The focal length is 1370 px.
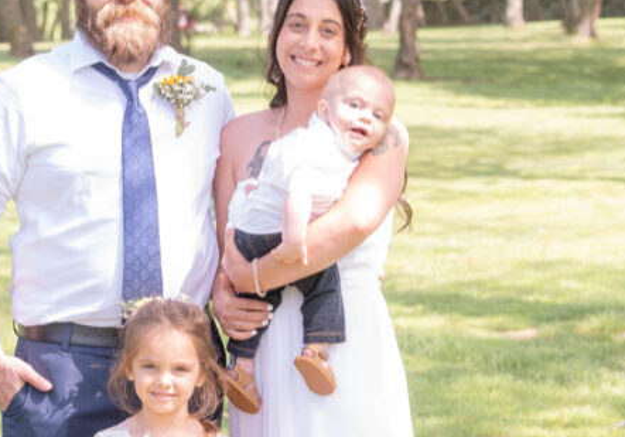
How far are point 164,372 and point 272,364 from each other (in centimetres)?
39

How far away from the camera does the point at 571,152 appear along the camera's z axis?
60.1 ft

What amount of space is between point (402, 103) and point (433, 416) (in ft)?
55.6

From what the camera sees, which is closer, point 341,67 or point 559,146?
point 341,67

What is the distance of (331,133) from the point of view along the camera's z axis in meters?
3.81

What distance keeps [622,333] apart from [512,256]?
2594mm

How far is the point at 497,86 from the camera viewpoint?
27.5 meters

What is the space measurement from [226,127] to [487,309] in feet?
19.4

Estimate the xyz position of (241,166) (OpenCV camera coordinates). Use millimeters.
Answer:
(-213, -156, 4066)

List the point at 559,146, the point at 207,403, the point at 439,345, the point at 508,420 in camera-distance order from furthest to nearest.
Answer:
the point at 559,146, the point at 439,345, the point at 508,420, the point at 207,403

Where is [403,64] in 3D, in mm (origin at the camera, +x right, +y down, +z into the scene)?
(1897, -3205, 28365)

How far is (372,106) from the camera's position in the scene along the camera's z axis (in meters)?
3.76

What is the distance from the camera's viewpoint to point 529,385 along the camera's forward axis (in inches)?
313

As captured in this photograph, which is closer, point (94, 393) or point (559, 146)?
point (94, 393)

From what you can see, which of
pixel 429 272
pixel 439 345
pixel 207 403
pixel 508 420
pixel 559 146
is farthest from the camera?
pixel 559 146

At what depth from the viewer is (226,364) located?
415cm

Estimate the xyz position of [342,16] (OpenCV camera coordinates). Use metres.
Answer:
(0.09, -0.59, 3.99)

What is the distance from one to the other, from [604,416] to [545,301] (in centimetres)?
261

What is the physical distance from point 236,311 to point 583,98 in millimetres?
22106

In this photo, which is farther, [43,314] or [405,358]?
[405,358]

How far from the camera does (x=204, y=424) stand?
385 cm

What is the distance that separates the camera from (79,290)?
3.90m

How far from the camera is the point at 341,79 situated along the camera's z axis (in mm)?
3786
